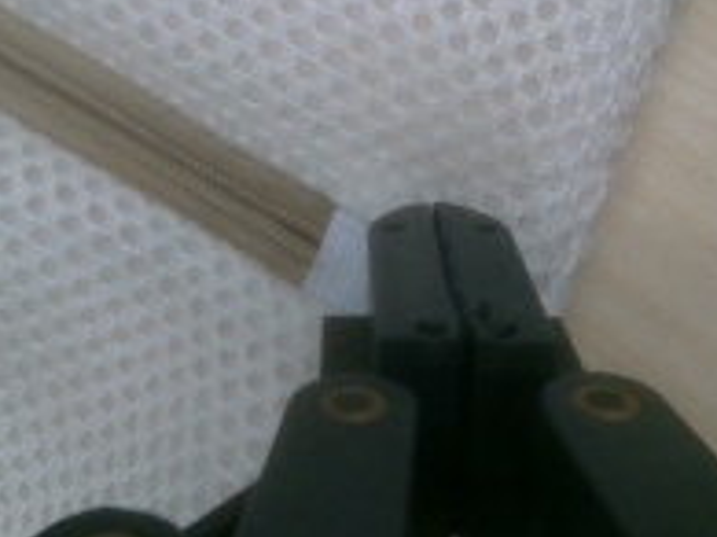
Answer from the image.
[request] Please determine how far apart the spot at pixel column 31, row 377 and the spot at pixel column 696, row 288 are. (Unit: inches) Just the number.
[reply] 3.5
[request] Please determine how far apart the spot at pixel column 295, row 299 and the spot at pixel column 9, row 358 are. (Unit: inches) Just the number.
[reply] 1.5
[request] Please determine how far apart the spot at pixel column 505, row 421 and the spot at pixel column 299, row 318 are. (Unit: inches) Just the number.
[reply] 1.4
[request] Is the spot at pixel column 299, row 318 more in the foreground than the spot at pixel column 505, row 421? Yes or no?
[reply] No.
